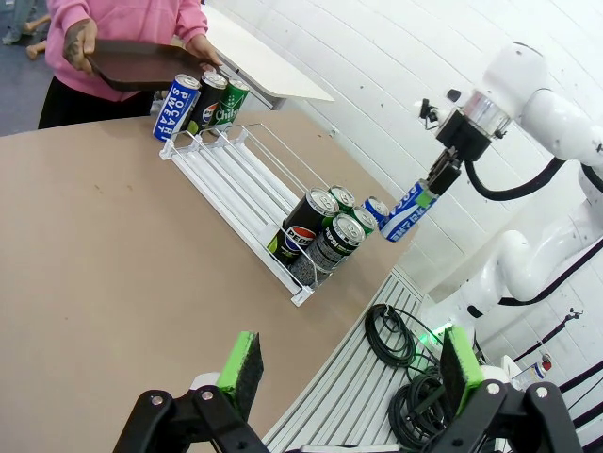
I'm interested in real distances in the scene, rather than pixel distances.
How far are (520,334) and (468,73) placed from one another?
1610mm

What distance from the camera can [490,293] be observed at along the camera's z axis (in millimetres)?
830

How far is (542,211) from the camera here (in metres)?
1.549

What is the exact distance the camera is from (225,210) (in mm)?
587

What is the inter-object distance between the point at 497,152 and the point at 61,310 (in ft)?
6.290

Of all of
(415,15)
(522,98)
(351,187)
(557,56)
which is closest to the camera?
(522,98)

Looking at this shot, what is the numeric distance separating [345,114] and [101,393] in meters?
2.011

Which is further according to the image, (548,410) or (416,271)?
(416,271)

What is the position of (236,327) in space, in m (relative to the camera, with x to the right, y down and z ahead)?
(-0.089, 0.133, 0.454)

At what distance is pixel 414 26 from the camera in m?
1.627

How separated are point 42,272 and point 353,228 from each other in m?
0.432

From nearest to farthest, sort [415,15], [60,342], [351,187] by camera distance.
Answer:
1. [60,342]
2. [351,187]
3. [415,15]

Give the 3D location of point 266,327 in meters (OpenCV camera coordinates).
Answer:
(-0.051, 0.141, 0.480)

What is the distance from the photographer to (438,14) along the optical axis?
1.530 metres

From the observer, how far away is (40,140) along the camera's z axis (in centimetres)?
43.9

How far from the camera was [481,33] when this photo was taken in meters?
1.449

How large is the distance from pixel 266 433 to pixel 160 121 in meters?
0.564

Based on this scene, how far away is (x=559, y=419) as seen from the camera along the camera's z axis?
63mm

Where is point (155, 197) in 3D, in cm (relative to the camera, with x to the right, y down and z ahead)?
(-23.7, -5.4, 52.2)

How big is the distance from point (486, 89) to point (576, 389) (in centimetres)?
234.9

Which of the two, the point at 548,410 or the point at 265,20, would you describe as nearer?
the point at 548,410

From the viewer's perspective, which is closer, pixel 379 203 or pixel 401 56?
pixel 379 203

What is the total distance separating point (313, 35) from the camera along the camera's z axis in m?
1.941
